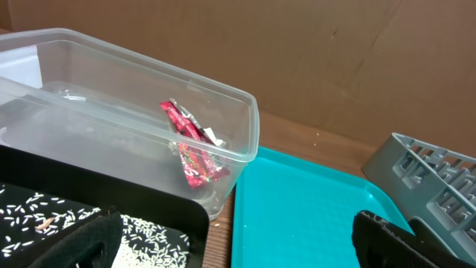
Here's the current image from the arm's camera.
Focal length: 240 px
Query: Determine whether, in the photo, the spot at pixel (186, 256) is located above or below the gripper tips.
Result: Below.
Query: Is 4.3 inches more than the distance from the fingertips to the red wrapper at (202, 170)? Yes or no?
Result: No.
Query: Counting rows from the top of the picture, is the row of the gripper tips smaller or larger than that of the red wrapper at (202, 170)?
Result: Larger.
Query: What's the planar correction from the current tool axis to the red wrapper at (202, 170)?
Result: 1.5 inches to the left; 2.9 inches down.
